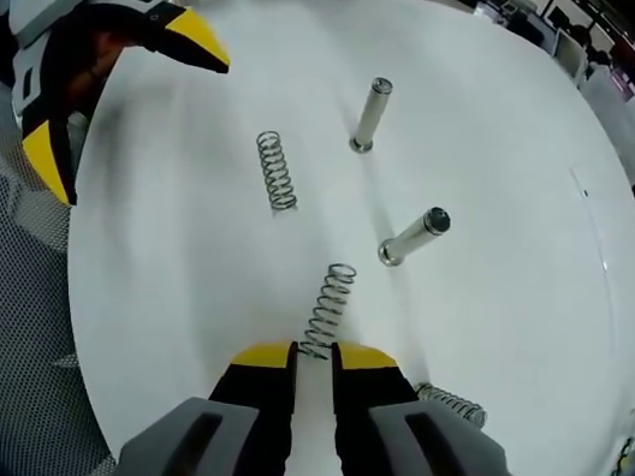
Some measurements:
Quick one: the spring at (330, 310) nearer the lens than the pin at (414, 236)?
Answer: No.
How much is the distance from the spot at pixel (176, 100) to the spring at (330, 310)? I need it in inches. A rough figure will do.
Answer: About 8 in apart.
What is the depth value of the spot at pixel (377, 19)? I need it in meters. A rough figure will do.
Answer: Somewhere near 0.25 m.
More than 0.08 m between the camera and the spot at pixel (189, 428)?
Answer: No.
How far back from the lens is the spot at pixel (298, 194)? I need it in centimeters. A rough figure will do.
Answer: 16 cm from the camera.
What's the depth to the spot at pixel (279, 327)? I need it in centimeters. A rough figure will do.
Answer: 13 cm or so.
